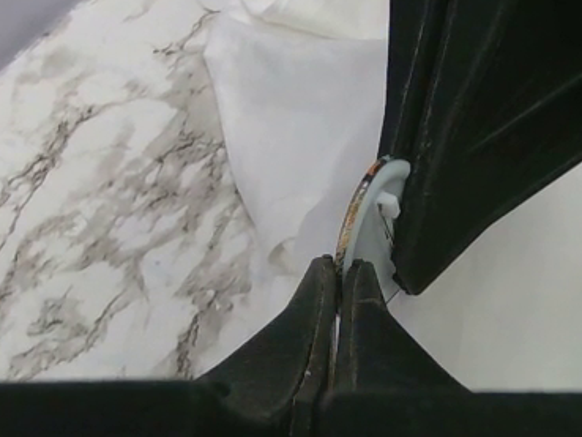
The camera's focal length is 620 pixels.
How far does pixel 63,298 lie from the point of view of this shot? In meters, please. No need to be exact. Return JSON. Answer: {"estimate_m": 0.41}
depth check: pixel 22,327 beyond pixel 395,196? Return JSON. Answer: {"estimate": true}
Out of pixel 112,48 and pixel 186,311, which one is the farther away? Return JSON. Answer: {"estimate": "pixel 112,48"}
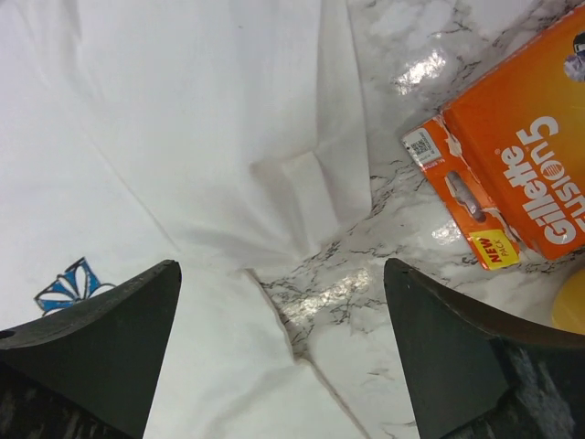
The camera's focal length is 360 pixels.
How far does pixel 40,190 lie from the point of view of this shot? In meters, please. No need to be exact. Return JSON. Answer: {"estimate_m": 0.27}
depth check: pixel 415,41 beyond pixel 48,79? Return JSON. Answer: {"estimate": false}
